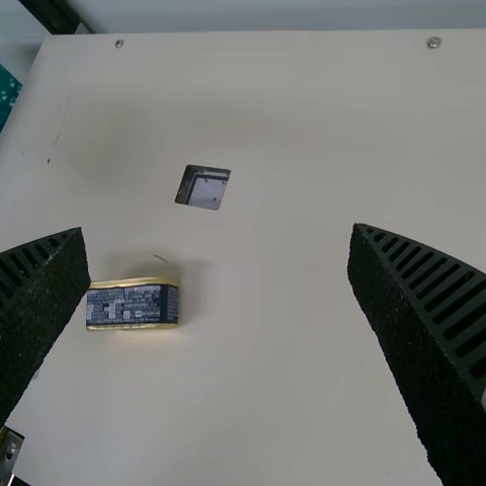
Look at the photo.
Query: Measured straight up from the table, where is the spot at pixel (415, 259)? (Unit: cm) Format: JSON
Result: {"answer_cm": 29.2}
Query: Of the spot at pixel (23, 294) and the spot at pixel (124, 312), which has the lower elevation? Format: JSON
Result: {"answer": "spot at pixel (124, 312)"}
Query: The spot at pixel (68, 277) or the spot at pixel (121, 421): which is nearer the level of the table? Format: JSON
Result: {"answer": "spot at pixel (121, 421)"}
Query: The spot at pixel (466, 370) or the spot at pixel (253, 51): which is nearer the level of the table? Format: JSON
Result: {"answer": "spot at pixel (253, 51)"}
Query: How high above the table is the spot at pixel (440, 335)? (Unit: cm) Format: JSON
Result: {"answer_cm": 30.8}
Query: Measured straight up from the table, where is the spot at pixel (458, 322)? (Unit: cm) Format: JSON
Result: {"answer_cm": 30.7}
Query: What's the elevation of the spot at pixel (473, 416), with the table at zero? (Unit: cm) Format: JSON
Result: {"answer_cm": 31.6}
